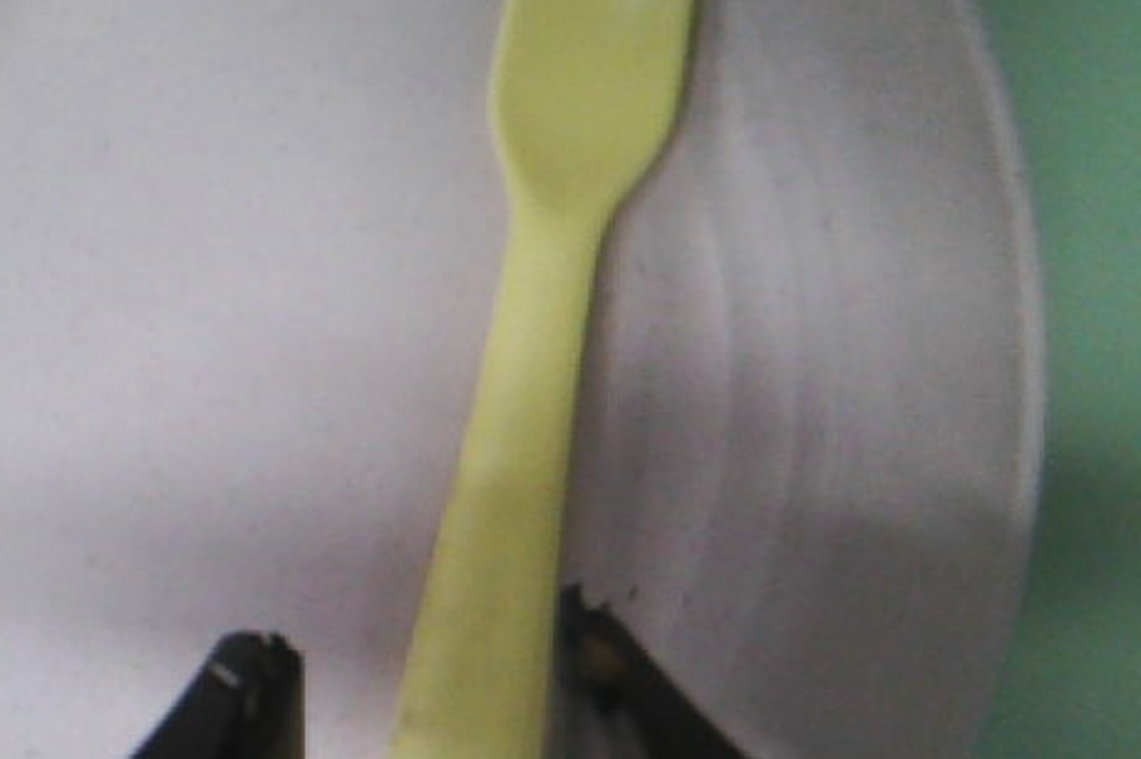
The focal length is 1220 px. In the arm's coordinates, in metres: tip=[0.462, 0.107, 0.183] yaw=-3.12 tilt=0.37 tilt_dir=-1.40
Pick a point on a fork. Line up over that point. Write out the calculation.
Fork: pixel (596, 28)
Spot straight below the gripper: (448, 620)
Offset right in the picture: about 0.022 m
Offset up in the picture: about 0.079 m
Picture right, in the arm's axes = (cos(yaw), sin(yaw)) = (cos(-3.12), sin(-3.12)) = (-1.000, -0.022)
Picture up, in the arm's axes = (-sin(yaw), cos(yaw)) = (0.022, -1.000)
Move = offset right * picture right + offset up * picture up = 0.022 * (-1.000, -0.022) + 0.079 * (0.022, -1.000) = (-0.020, -0.079) m
Goal = tip + move = (0.462, 0.107) + (-0.020, -0.079) = (0.442, 0.028) m
Length of the move = sqrt((-0.020)^2 + (-0.079)^2) = 0.081 m
Lined up before moving (within 0.02 m)? 0.081 >= 0.02, so no
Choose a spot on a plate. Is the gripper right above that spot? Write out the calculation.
Plate: pixel (127, 331)
Spot straight below the gripper: (448, 620)
Offset right in the picture: about -0.045 m
Offset up in the picture: about 0.041 m
Picture right, in the arm's axes = (cos(yaw), sin(yaw)) = (cos(-3.12), sin(-3.12)) = (-1.000, -0.022)
Picture up, in the arm's axes = (-sin(yaw), cos(yaw)) = (0.022, -1.000)
Move = offset right * picture right + offset up * picture up = -0.045 * (-1.000, -0.022) + 0.041 * (0.022, -1.000) = (0.046, -0.040) m
Goal = tip + move = (0.462, 0.107) + (0.046, -0.040) = (0.508, 0.067) m
Length of the move = sqrt(0.046^2 + (-0.040)^2) = 0.061 m
Lined up (within 0.02 m)? 0.061 >= 0.02, so no
